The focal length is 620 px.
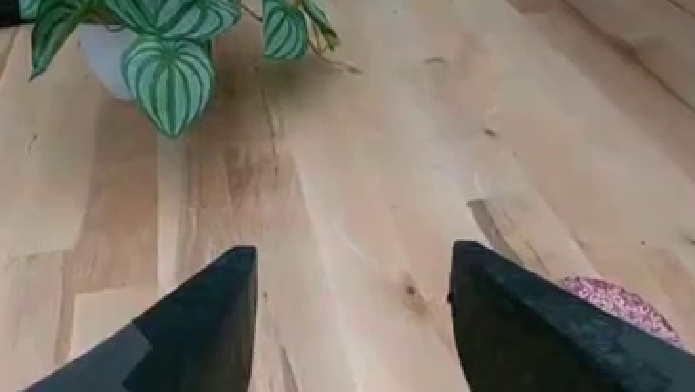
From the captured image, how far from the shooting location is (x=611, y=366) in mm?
67

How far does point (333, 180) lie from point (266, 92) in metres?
0.113

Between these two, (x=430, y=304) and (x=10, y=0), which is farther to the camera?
(x=10, y=0)

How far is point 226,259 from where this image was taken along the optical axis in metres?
0.098

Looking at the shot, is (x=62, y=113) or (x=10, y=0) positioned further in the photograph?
(x=10, y=0)

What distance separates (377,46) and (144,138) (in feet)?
0.659

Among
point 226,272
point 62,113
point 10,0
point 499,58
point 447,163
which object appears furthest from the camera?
point 10,0

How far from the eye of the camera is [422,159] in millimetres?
395

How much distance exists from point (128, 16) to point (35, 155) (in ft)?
0.410

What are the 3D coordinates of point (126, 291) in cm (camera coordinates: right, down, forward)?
(-11.7, 5.0, 32.0)

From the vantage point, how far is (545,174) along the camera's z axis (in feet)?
1.254

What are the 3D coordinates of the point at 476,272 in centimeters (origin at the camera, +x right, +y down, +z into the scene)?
(1.9, 1.1, 9.5)

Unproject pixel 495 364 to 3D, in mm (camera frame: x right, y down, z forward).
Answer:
(20, 23, 90)

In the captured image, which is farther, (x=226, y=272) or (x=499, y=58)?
(x=499, y=58)

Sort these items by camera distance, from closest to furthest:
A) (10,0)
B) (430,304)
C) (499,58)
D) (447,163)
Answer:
1. (430,304)
2. (447,163)
3. (499,58)
4. (10,0)

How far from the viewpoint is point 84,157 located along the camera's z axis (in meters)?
0.403

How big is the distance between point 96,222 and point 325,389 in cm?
17.5

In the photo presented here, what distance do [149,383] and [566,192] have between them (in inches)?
13.60

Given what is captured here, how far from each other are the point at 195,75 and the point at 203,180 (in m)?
0.067

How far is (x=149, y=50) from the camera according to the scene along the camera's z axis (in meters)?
0.350

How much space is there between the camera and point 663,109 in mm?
428

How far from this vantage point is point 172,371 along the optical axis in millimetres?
62

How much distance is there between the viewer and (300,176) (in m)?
0.386
